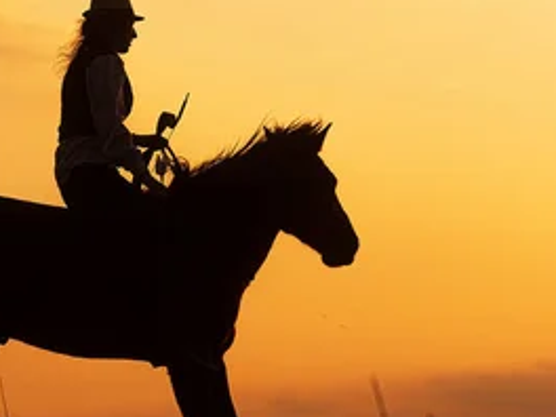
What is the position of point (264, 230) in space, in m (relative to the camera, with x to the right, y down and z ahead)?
(-0.10, 0.15, 12.60)

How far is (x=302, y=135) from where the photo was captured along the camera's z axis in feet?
42.2

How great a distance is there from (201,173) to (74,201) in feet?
3.13

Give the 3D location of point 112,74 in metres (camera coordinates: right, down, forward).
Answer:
(-1.12, -0.90, 12.14)

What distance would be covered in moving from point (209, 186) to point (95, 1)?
1.52 metres

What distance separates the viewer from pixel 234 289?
12.4 metres

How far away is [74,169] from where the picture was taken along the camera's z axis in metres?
12.3

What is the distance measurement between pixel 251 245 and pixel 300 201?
19.7 inches

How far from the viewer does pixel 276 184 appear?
12.6 metres

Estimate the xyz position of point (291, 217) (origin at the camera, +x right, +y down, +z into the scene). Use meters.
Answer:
(0.10, 0.07, 12.75)

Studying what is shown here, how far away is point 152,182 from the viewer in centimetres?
1238

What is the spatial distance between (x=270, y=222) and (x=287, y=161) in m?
0.46

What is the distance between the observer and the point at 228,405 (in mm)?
12226

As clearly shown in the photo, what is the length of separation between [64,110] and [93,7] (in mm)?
750

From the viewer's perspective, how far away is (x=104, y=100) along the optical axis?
12091 mm

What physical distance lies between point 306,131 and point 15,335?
2.52 m

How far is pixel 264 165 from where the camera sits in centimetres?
1269

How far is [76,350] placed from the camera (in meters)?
12.6
